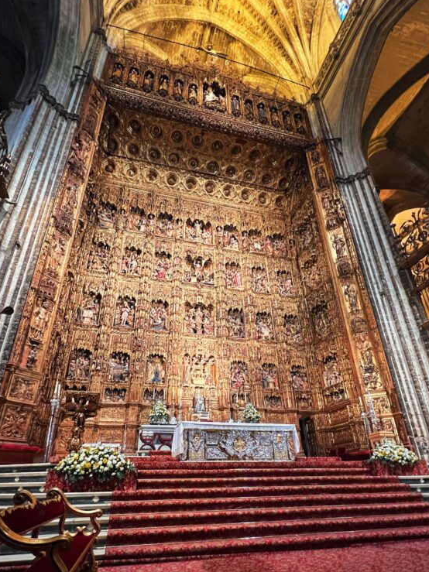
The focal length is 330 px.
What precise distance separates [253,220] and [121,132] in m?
7.80

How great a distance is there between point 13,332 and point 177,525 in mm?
6820

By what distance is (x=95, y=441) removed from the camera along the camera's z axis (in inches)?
415

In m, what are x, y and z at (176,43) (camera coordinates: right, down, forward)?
(-2.32, -14.38, 21.73)

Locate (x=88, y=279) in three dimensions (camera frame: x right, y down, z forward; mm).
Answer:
(-5193, -163, 13610)

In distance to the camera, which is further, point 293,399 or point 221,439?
point 293,399

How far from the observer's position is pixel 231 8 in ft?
78.5

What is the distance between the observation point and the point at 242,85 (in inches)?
758

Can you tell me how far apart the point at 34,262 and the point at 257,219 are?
1167 cm

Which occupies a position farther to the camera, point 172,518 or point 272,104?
point 272,104

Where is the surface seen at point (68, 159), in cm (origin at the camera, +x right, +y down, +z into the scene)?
(-520, -438, 1227)

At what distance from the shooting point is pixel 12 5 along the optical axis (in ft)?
46.7

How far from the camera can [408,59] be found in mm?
16598

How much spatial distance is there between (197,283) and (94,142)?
23.3 feet

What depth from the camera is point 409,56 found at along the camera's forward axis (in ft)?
54.3

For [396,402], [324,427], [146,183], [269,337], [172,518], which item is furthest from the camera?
[146,183]

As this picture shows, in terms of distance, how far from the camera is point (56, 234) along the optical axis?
36.1 feet

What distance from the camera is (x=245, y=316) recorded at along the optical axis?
14858 millimetres

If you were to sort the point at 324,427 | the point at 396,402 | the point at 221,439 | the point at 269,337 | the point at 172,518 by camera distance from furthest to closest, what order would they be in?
the point at 269,337, the point at 324,427, the point at 396,402, the point at 221,439, the point at 172,518

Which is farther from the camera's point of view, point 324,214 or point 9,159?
point 324,214

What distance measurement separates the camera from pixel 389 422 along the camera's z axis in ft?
31.9

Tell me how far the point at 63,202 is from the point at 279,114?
12.9 meters

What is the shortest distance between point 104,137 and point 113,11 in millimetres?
8085
